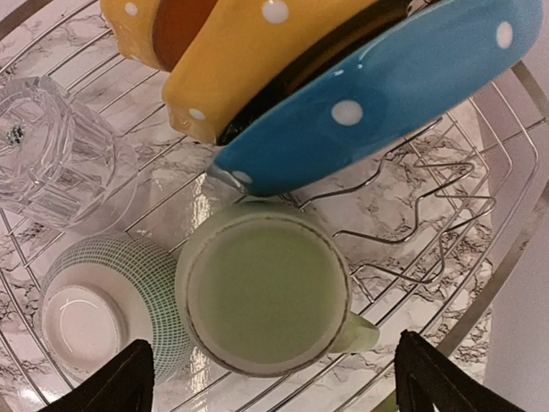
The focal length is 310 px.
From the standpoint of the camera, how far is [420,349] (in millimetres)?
78

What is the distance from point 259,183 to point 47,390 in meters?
0.264

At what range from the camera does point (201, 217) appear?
0.738 feet

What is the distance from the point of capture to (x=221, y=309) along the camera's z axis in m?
0.095

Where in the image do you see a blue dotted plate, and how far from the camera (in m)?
[393,88], 0.064 m

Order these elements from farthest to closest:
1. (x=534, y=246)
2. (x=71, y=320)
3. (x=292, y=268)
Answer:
(x=534, y=246)
(x=71, y=320)
(x=292, y=268)

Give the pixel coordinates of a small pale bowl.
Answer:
(107,303)

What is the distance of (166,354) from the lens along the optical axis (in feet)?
0.496

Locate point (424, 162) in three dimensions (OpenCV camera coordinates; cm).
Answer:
(13.9, -4.0, 26.0)

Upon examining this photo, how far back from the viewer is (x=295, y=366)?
9.7cm

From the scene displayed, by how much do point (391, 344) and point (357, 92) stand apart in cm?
23.3

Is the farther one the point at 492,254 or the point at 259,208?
the point at 492,254

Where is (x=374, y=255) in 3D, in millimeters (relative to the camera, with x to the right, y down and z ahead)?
(81, 40, 240)

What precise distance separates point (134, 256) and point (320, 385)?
0.571ft

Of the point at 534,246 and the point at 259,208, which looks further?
the point at 534,246

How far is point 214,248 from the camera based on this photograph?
0.098 meters

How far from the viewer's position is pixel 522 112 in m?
0.251

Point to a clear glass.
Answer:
(45, 151)

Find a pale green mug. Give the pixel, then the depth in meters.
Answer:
(263, 298), 0.098 meters

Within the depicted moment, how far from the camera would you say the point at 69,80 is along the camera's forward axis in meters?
0.226

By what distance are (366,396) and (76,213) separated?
0.842 feet
